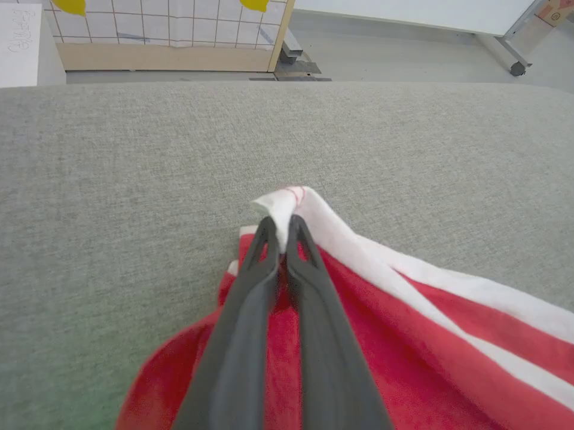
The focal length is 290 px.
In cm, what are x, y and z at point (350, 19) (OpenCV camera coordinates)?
(20.3, -62.7, 92.4)

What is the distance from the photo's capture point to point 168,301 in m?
0.106

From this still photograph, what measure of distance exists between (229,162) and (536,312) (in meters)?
0.173

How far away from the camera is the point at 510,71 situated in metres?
1.124

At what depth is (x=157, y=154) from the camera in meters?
0.134

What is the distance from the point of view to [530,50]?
1.325 meters

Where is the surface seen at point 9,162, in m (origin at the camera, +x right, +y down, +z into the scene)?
(-0.113, -0.021, 0.111)

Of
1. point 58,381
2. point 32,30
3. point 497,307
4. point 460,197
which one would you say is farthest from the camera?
point 32,30

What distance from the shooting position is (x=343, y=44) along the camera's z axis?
0.837 metres

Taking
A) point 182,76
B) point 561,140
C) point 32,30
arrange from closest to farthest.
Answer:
point 561,140 → point 32,30 → point 182,76

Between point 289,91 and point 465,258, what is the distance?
146 millimetres

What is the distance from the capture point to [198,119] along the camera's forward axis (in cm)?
15.4

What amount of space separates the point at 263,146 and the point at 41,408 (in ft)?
0.443

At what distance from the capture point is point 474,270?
6.43 inches

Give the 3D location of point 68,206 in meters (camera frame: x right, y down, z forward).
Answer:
(-0.085, -0.003, 0.110)

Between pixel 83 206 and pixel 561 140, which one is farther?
pixel 561 140

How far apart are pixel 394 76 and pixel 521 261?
31.45 inches

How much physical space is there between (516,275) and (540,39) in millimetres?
1984

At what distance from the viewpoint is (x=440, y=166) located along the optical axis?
0.200 m

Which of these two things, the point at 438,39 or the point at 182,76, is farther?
the point at 438,39

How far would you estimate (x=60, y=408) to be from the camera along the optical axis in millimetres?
82

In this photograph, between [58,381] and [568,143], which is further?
[568,143]

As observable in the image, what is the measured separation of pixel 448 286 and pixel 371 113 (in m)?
0.122
